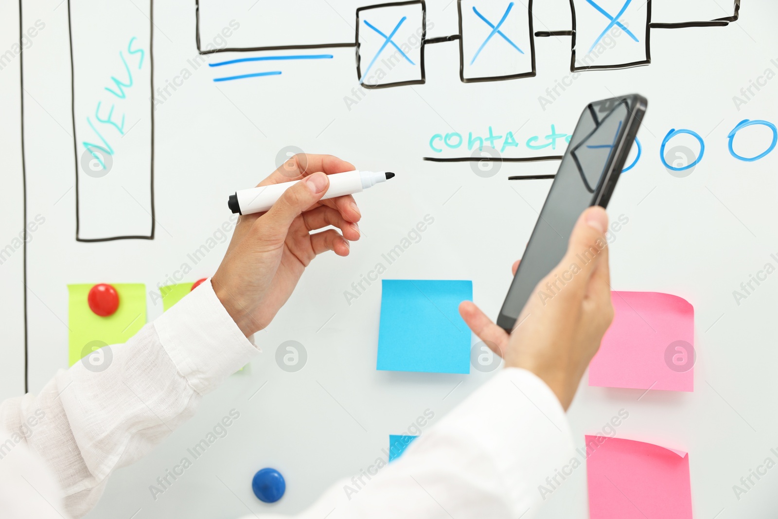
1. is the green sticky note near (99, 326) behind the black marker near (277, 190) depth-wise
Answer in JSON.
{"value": true}
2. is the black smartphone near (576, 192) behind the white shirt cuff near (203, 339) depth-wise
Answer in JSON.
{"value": false}
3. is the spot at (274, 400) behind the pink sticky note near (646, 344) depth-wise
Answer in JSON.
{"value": true}
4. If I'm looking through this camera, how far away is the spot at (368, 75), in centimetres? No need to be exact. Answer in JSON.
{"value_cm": 49}
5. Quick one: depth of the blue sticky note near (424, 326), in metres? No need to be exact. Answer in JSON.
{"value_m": 0.48}
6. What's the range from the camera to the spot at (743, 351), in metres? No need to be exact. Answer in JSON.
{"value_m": 0.44}
